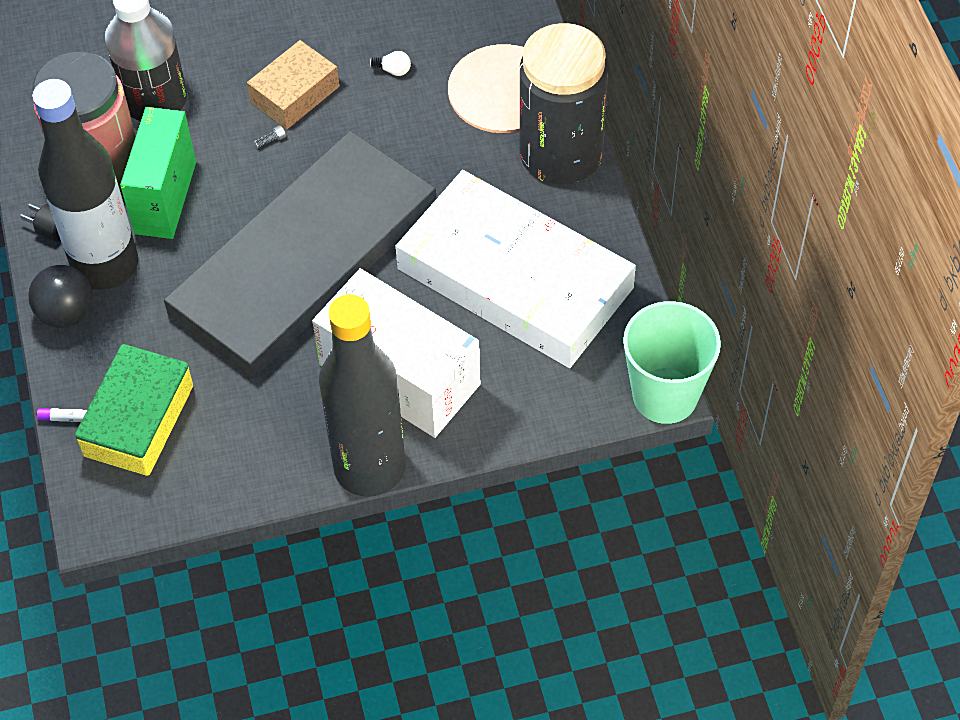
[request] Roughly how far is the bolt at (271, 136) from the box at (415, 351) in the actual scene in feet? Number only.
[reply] 1.0
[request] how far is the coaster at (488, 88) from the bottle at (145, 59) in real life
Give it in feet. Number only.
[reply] 1.0
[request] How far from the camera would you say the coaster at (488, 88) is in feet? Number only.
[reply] 6.0
